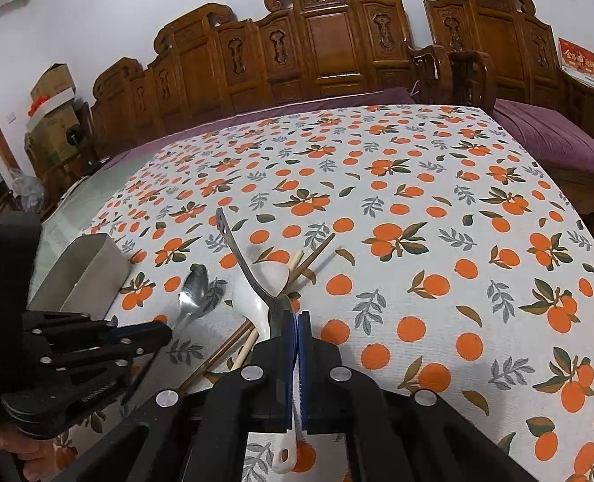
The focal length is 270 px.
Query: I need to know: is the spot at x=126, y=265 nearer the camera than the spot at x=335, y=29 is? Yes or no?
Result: yes
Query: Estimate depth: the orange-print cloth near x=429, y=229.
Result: Roughly 23.6 centimeters.
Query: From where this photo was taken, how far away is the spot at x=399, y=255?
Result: The camera is 22.3 centimeters from the spot at x=399, y=255.
